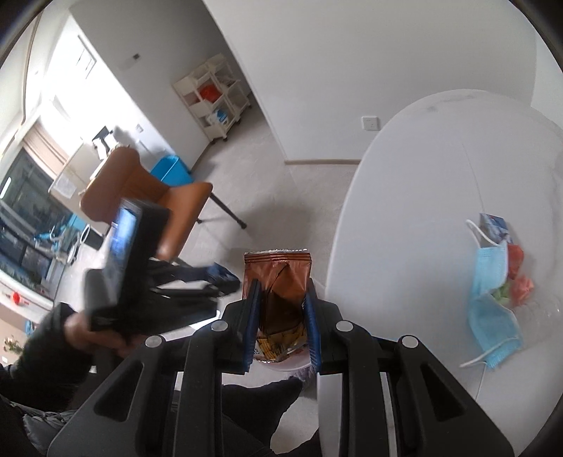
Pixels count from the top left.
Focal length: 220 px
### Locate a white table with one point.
<405, 176>

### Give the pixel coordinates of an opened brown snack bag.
<278, 278>

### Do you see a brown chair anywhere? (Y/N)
Y.

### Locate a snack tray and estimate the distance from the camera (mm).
I'd need a view that shows the snack tray, and this one doesn't.

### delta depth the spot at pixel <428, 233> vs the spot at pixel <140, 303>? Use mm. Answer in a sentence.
Seen from the camera, the spot at pixel <428, 233> lies further off than the spot at pixel <140, 303> by about 121mm.

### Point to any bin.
<292, 366>

